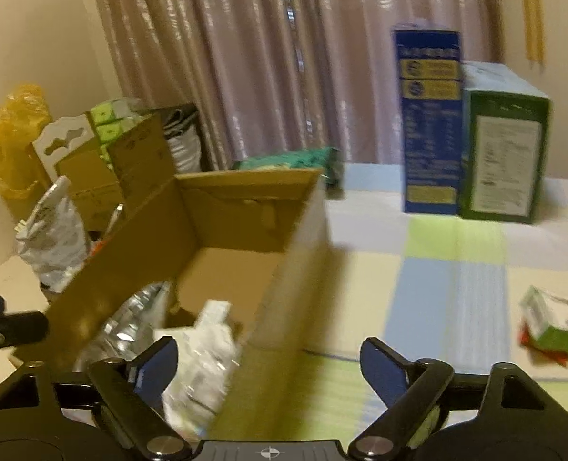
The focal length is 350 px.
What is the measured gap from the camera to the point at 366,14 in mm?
1184

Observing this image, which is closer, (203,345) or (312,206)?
(203,345)

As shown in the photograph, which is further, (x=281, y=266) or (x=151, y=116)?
(x=151, y=116)

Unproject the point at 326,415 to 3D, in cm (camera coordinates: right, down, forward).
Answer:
(4.0, 16.5, 28.8)

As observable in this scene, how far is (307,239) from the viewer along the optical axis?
34.5 cm

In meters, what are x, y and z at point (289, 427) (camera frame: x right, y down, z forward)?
(0.006, 0.175, 0.282)

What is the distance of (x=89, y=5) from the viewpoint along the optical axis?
56.17 inches

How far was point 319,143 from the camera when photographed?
150.4 centimetres

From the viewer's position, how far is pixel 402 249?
1.512 ft

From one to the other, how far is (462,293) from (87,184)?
112.4 centimetres

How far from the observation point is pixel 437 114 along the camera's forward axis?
0.42 metres

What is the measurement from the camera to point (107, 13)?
56.03 inches

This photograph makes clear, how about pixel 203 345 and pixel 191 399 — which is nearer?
pixel 191 399

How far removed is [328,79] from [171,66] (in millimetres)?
764

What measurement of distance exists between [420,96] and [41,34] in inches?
69.60

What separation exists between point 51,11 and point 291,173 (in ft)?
5.85

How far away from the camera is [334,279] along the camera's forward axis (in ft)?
1.44

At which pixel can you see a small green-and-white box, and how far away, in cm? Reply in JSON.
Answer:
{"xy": [566, 328], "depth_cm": 24.0}
